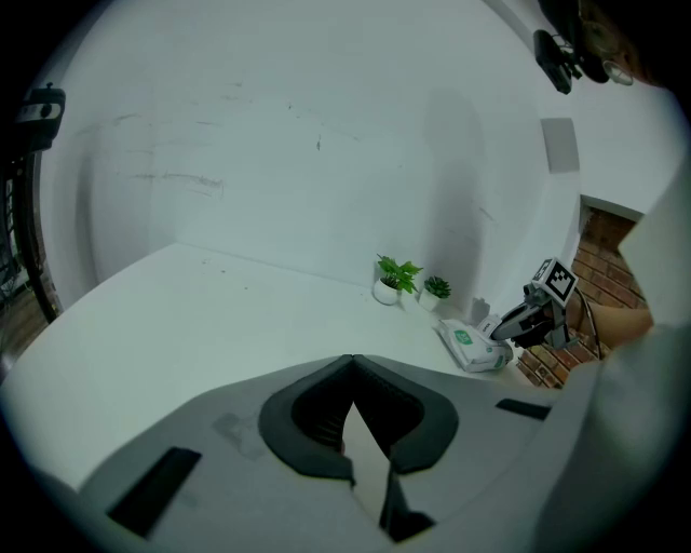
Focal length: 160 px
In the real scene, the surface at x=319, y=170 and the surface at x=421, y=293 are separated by 36.1 centimetres, point to point.
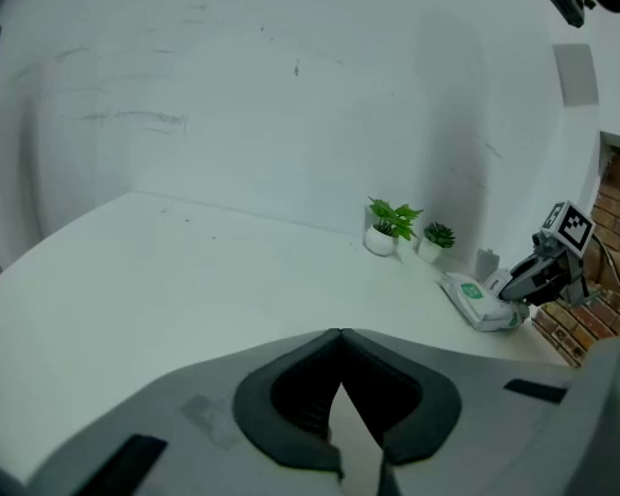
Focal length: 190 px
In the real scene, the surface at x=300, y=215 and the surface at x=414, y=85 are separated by 32.0 centimetres, point to point.
